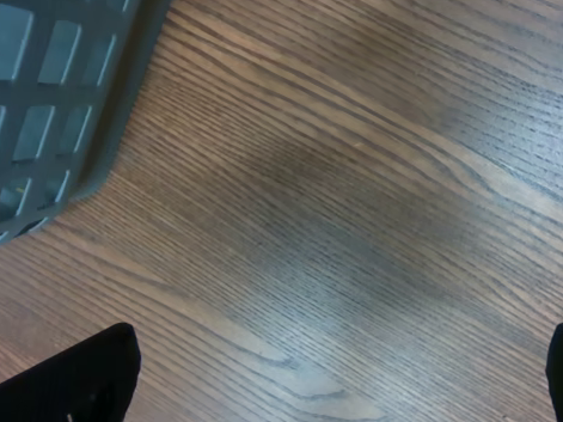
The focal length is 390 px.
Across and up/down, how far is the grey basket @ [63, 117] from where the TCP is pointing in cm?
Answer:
12.2 centimetres to the left and 3.3 centimetres up
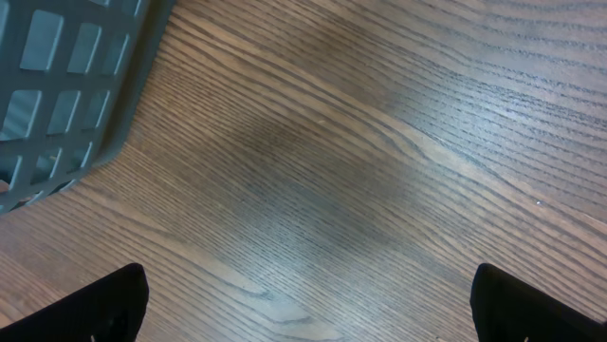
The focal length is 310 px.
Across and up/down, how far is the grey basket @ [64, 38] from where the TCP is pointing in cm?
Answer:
10.9 centimetres to the left and 6.6 centimetres up
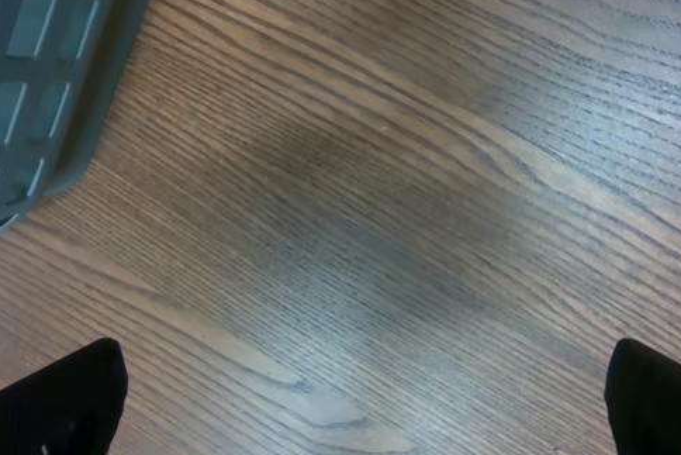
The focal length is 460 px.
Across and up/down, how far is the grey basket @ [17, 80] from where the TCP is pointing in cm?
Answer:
12.4 centimetres to the left and 3.9 centimetres up
